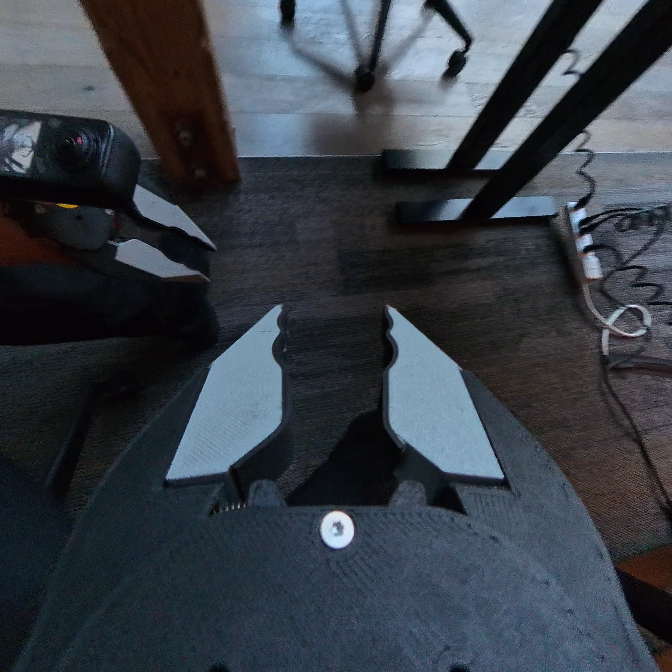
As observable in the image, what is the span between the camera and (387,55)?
1041 millimetres

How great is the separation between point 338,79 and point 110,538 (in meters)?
1.30

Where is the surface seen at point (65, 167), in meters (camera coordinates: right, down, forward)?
(-0.142, -0.089, 0.148)

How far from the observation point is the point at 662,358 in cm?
88.9

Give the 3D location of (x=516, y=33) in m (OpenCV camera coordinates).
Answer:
(0.765, -1.285, 1.196)

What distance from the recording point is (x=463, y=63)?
1029mm

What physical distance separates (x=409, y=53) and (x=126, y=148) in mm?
1376

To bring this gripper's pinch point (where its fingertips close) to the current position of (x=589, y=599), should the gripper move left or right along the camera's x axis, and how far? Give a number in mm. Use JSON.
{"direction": "right", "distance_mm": 41}

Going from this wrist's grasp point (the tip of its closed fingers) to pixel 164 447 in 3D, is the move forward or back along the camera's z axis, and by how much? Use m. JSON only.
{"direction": "back", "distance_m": 0.085}

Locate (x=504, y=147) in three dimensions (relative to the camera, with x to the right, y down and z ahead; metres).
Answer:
(0.604, -0.676, 1.011)

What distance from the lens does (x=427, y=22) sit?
1127mm

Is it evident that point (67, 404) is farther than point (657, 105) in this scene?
No

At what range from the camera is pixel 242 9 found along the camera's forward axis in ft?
3.25

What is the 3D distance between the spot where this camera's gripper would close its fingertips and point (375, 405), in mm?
605

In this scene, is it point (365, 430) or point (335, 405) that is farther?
point (335, 405)

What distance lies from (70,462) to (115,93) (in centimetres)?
100.3

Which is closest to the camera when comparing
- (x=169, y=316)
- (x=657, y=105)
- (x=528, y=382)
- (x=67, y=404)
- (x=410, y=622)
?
(x=410, y=622)

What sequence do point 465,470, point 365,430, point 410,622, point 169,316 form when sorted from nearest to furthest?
point 410,622 → point 465,470 → point 169,316 → point 365,430

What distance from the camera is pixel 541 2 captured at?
4.191ft

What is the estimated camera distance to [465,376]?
91 millimetres

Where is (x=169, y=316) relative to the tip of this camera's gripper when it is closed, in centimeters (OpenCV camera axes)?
(-30.0, -2.2, 35.7)

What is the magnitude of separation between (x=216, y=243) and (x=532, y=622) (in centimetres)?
84.9

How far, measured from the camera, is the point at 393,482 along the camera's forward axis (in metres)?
0.41

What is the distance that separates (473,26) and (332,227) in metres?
1.17

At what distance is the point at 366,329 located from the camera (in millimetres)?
766

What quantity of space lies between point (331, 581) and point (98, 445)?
785 mm

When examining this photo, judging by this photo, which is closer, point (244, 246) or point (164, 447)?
point (164, 447)
